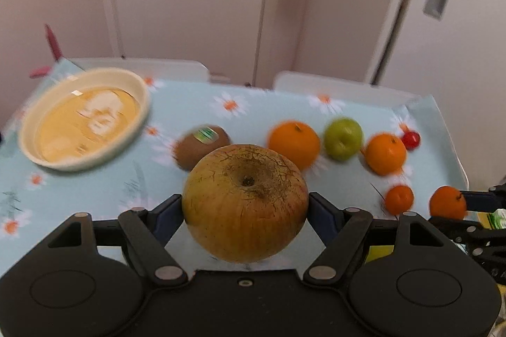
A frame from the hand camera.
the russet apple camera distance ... 118 mm
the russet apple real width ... 65 mm
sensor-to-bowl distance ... 325 mm
